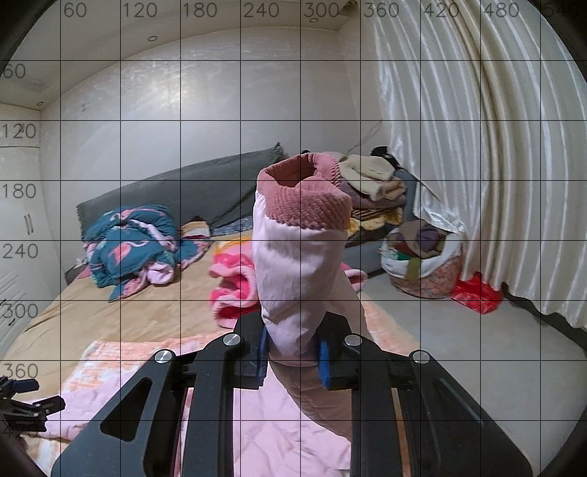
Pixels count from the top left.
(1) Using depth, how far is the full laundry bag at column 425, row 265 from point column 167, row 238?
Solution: 157.3 cm
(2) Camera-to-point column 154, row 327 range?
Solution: 65.2 cm
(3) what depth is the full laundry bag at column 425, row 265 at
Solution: 114.5 cm
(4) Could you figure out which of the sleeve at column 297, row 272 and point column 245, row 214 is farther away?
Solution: point column 245, row 214
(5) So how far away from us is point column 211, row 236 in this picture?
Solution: 169.8 cm
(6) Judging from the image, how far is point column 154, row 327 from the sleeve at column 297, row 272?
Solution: 81.7 cm
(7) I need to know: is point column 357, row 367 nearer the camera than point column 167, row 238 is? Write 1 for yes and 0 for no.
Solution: 1
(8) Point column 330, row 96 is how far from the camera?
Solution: 203.5 cm
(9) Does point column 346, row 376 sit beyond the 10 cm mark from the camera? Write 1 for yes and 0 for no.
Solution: 0
